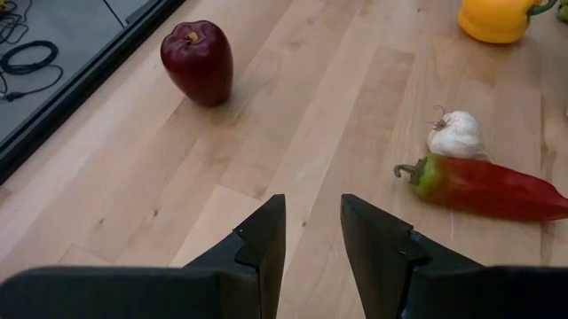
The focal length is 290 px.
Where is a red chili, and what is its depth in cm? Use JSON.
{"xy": [470, 185], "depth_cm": 23.3}
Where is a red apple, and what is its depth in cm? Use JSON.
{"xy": [196, 48], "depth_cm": 26.6}
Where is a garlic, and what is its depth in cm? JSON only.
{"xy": [454, 136], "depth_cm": 24.9}
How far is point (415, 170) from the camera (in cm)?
25.0
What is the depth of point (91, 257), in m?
0.250
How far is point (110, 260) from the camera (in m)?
0.247
